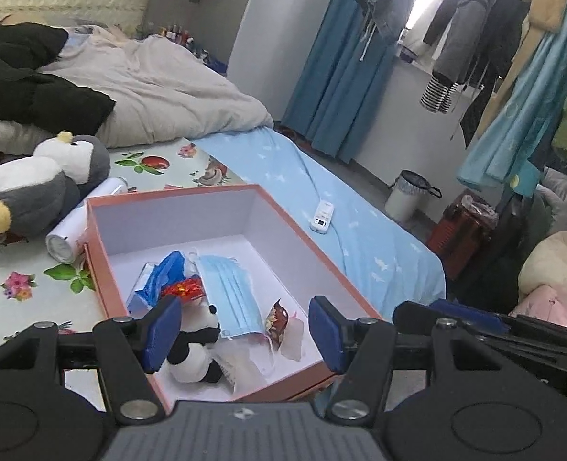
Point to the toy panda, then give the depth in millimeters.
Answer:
(196, 350), 404 millimeters

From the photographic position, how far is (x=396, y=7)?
1.31 metres

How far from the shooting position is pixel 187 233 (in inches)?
24.30

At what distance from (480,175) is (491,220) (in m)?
0.58

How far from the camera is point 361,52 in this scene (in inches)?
83.66

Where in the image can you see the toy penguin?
(40, 187)

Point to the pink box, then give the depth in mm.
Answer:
[170, 200], 548 mm

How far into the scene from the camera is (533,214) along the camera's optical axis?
137.0 centimetres

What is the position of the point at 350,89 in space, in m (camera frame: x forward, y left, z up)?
(2.334, -0.484, 0.971)

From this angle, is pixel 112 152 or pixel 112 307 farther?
pixel 112 152

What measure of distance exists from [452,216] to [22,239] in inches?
71.38

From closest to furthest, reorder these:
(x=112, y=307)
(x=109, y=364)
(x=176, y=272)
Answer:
(x=109, y=364) < (x=112, y=307) < (x=176, y=272)

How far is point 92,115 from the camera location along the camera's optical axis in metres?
0.65

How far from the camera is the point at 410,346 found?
0.09 meters

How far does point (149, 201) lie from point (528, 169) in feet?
4.46

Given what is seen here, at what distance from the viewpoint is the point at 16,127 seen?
56.2cm

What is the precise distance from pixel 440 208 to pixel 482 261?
77.4 centimetres

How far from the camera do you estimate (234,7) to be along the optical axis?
1.83 meters

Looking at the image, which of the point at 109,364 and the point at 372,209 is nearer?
the point at 109,364

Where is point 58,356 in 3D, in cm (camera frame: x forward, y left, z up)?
(7.2, 5.5, -3.2)
